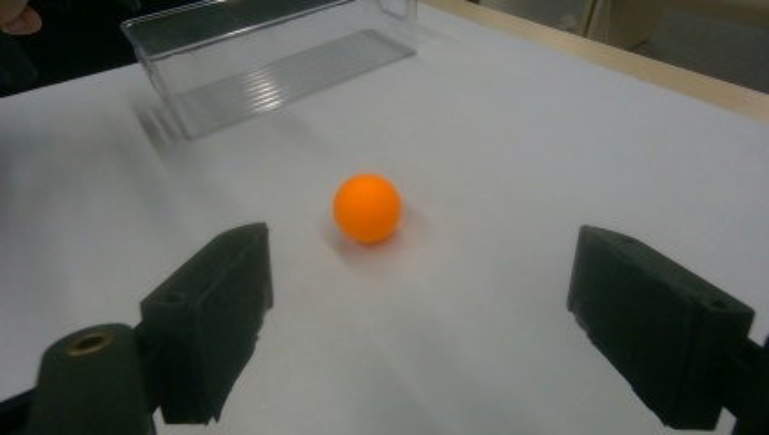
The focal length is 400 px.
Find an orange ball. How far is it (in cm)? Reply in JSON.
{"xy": [367, 200], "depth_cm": 22.0}
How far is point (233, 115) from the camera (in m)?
0.35
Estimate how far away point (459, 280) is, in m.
0.22
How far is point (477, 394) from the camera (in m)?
0.18
